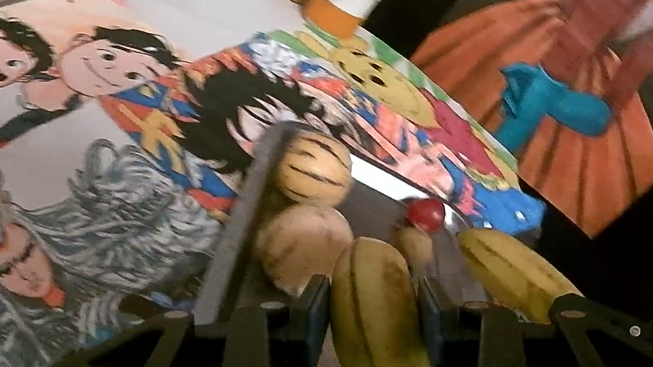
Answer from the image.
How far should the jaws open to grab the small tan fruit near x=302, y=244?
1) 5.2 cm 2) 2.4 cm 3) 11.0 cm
1)
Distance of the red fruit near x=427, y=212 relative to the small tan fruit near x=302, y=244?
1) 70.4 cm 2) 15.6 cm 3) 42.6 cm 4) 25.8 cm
2)
